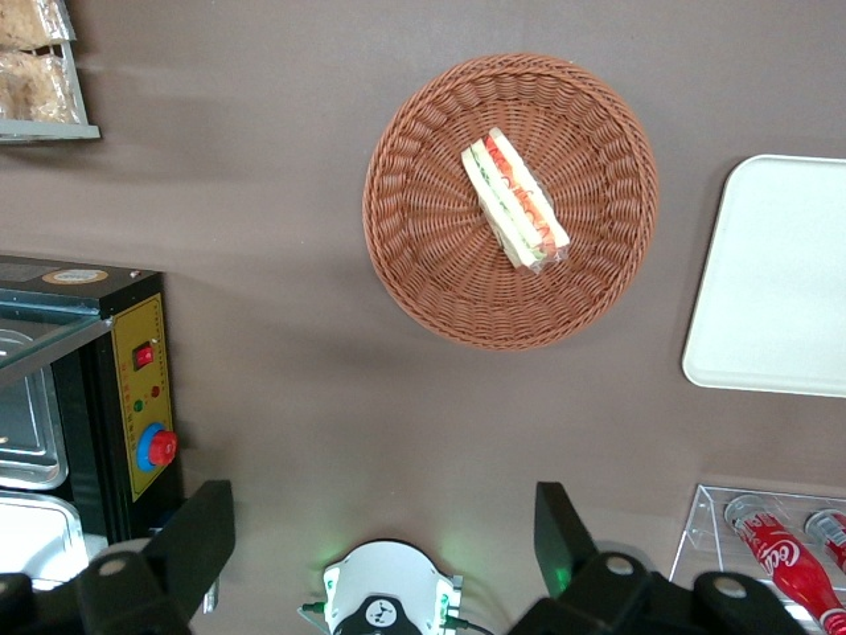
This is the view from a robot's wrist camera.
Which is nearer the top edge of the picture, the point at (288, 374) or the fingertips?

the point at (288, 374)

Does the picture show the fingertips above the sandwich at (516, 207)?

no

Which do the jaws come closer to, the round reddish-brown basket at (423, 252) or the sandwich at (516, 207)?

the sandwich

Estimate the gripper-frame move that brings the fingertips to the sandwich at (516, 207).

right 9.6 cm, up 10.7 cm, forward 32.8 cm

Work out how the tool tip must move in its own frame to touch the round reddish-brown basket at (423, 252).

right 1.1 cm, up 6.3 cm, forward 42.8 cm

